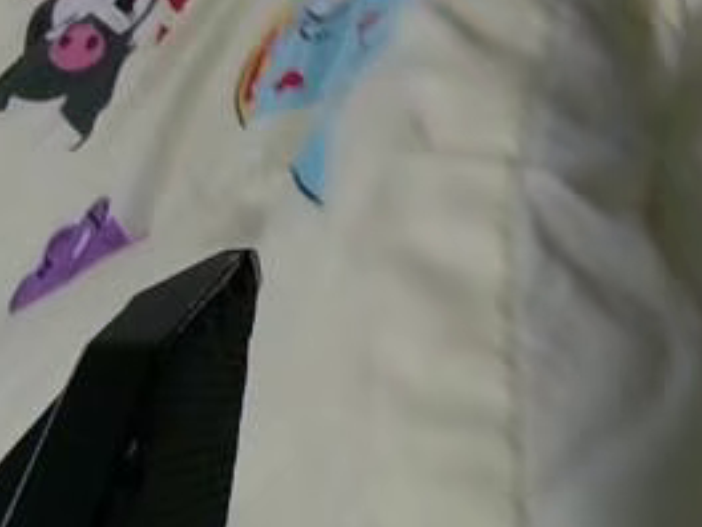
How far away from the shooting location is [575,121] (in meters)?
0.21

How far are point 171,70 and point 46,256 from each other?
15.7 centimetres

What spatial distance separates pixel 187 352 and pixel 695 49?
25.9cm

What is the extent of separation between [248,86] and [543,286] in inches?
19.49

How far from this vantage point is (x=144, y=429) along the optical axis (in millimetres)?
84

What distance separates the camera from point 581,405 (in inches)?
6.32

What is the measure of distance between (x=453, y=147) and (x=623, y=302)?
4.7cm

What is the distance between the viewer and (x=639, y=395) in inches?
6.46

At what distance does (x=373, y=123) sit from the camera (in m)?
0.23

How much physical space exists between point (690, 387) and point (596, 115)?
0.233ft

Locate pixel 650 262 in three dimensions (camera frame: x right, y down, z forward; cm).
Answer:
(5.4, 0.0, 18.9)

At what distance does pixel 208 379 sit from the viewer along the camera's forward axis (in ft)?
0.33

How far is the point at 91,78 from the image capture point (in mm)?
838

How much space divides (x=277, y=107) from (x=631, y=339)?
0.44 metres

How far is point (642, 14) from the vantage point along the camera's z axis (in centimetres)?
27.2

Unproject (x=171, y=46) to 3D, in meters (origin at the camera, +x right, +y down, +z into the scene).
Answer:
(-0.130, -0.159, 0.796)

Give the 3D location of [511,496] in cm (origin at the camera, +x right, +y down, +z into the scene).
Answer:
(2.2, 3.2, 15.0)

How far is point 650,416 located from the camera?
0.16 m
